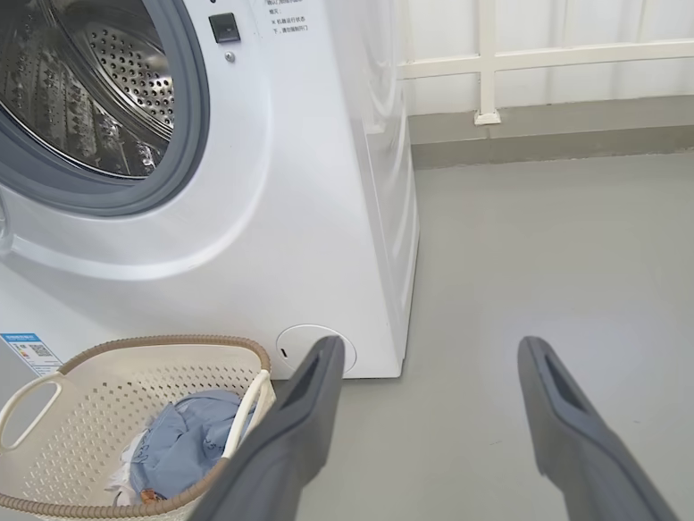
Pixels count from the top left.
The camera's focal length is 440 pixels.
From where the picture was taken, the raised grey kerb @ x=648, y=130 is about nine hundred seventy-two millimetres away.
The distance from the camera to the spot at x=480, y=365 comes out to five hundred ninety-five millimetres.
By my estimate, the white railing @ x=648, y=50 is nine hundred sixty millimetres from the camera.
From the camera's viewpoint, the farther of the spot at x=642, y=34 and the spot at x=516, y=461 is the spot at x=642, y=34.
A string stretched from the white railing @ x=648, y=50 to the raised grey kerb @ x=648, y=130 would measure one hundred eighty-eight millimetres.
